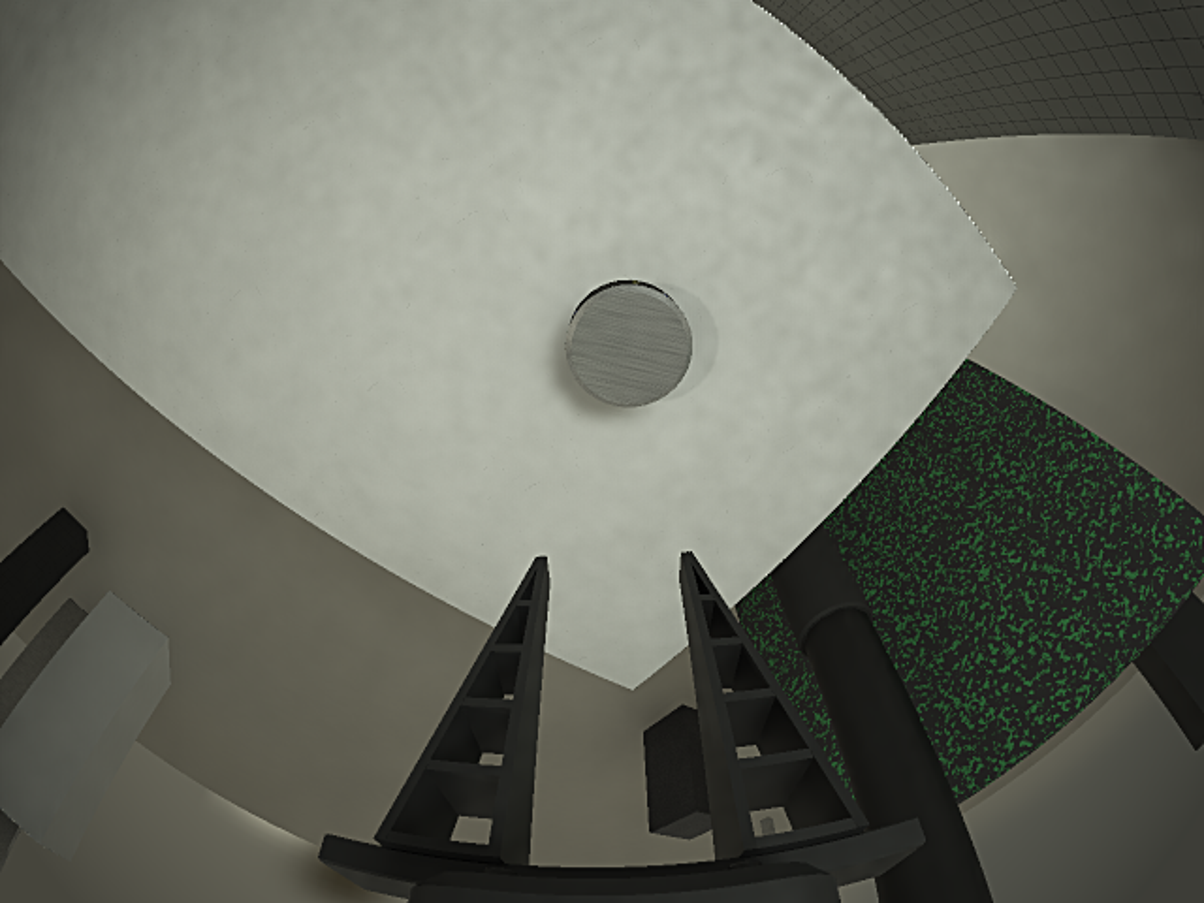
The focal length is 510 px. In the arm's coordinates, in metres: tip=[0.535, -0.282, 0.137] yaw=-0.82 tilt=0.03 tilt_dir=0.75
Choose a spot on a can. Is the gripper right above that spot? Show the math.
Can: at (629, 343)
Going straight down, the gripper lands at: (607, 361)
Error right in the picture ≈ 0.014 m
Error up in the picture ≈ 0.013 m
Picture right, in the arm's axes = (cos(yaw), sin(yaw)) = (cos(-0.82), sin(-0.82)) = (0.682, -0.731)
Picture up, in the arm's axes = (-sin(yaw), cos(yaw)) = (0.731, 0.682)
Move = error right × picture right + error up × picture up = 0.014 × (0.682, -0.731) + 0.013 × (0.731, 0.682) = (0.019, -0.001) m
Goal = tip + move = (0.535, -0.282) + (0.019, -0.001) = (0.554, -0.283) m
Length of the move = √(0.019² + (-0.001)²) = 0.019 m
Lined up (within 0.02 m)? 0.019 < 0.02, so yes
